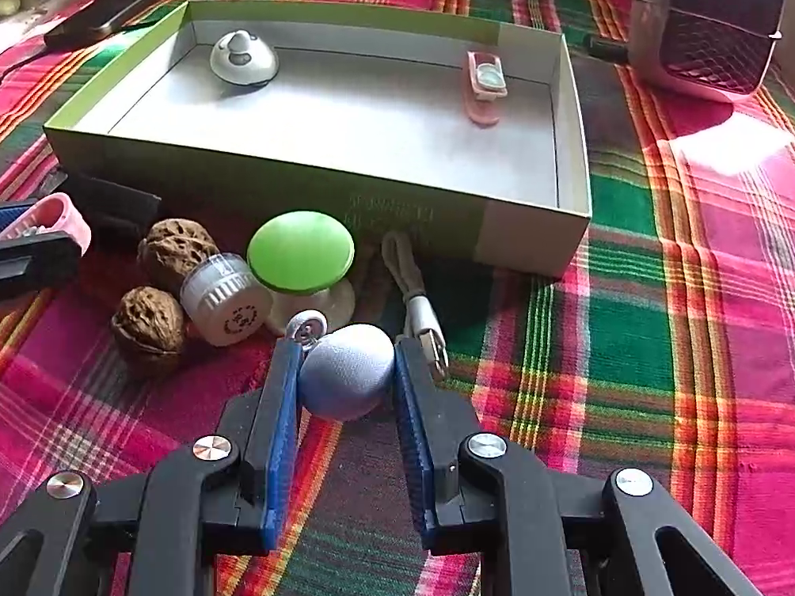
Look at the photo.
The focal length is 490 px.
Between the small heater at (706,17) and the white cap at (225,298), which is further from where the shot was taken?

the small heater

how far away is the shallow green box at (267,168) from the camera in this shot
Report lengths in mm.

177 millimeters

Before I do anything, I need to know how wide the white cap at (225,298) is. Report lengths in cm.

2.5 centimeters

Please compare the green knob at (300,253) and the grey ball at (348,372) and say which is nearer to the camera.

the grey ball

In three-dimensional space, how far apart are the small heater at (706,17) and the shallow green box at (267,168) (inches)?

11.0 inches

